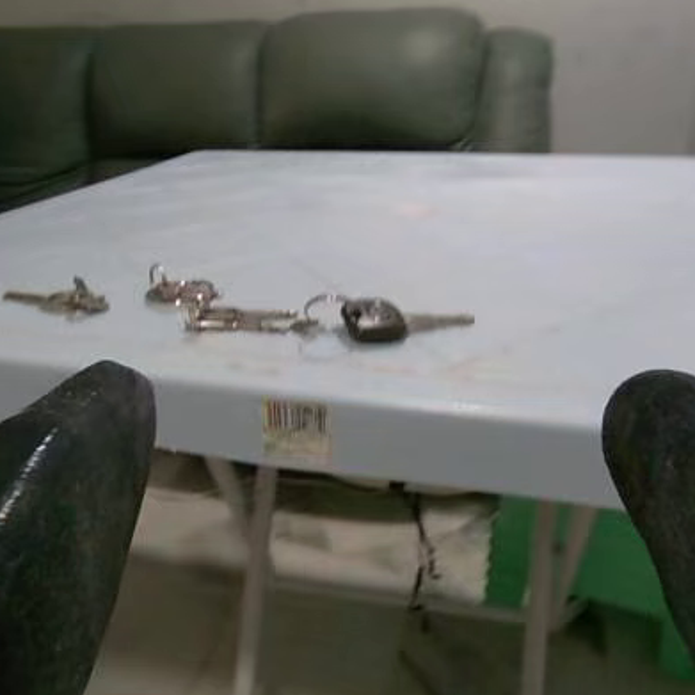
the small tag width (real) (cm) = 3.2
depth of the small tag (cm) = 34.9
